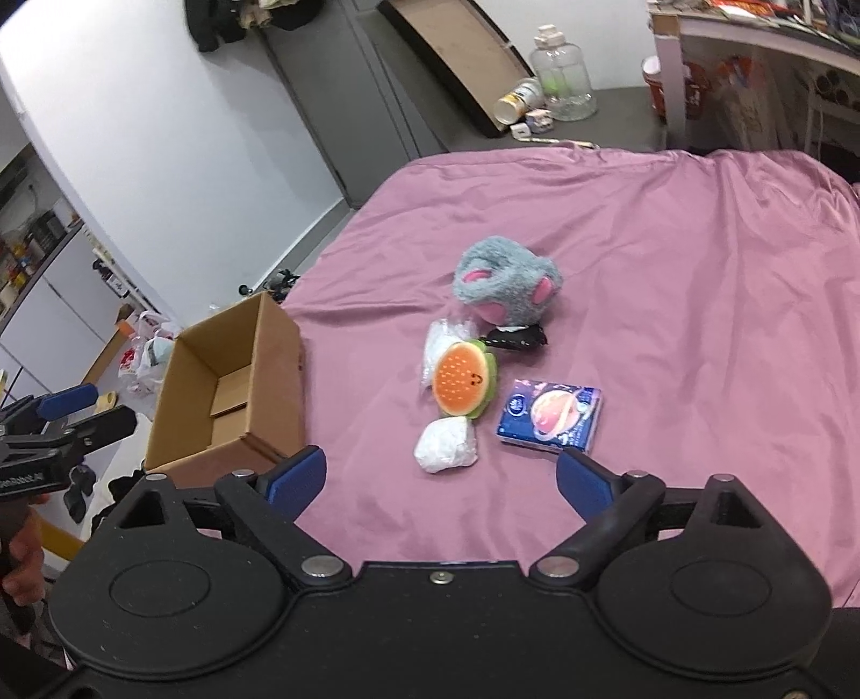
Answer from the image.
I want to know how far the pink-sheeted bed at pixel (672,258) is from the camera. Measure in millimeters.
Approx. 363mm.
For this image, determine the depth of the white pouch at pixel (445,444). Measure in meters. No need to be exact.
Approx. 0.31m.
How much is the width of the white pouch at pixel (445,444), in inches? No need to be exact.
Approx. 2in.
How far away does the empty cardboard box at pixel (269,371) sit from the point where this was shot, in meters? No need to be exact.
Approx. 0.38m.
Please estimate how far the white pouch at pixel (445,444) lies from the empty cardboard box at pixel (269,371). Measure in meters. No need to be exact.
Approx. 0.20m.
